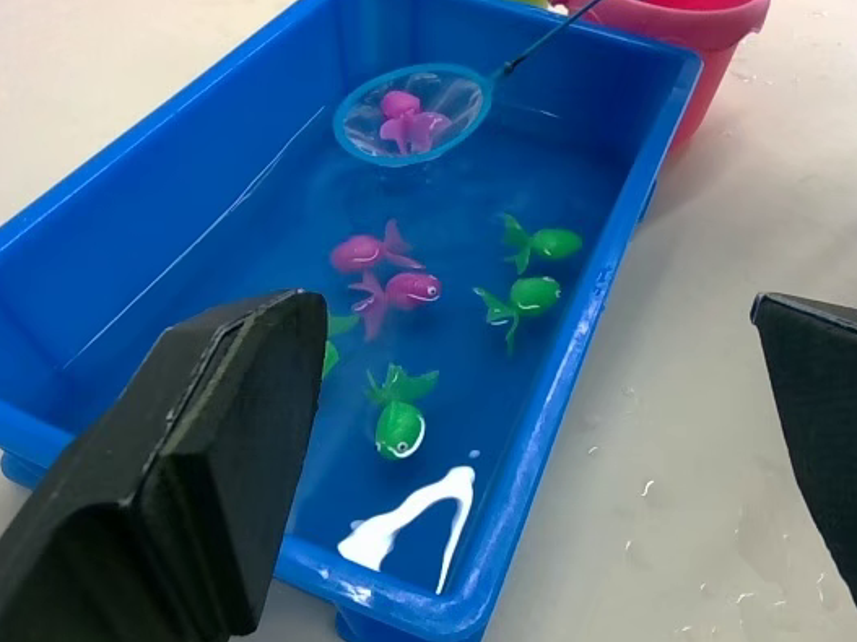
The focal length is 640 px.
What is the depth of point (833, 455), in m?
0.080
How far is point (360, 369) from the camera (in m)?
0.256
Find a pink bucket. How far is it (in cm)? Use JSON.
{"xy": [683, 20], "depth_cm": 30.3}
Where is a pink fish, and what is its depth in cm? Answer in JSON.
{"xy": [408, 290], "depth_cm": 27.7}
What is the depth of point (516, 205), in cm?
32.2
